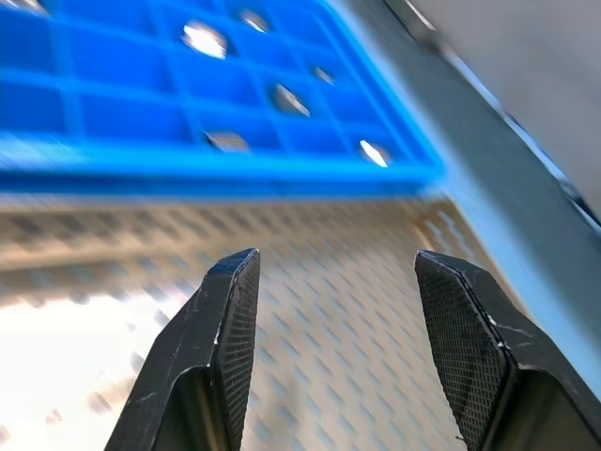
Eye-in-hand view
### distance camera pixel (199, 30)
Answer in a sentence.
The estimated depth of pixel (199, 30) from the camera is 10.2 inches.

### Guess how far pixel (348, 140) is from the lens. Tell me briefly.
Looking through the camera, pixel (348, 140) is about 10.8 inches away.

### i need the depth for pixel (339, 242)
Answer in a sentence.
The distance between the camera and pixel (339, 242) comes out to 9.4 inches.

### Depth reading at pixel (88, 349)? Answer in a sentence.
From the look of it, pixel (88, 349) is 5.9 inches from the camera.

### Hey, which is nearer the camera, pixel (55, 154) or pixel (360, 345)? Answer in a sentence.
Between pixel (55, 154) and pixel (360, 345), the one more in the foreground is pixel (55, 154).

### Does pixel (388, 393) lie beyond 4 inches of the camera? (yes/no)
Yes.

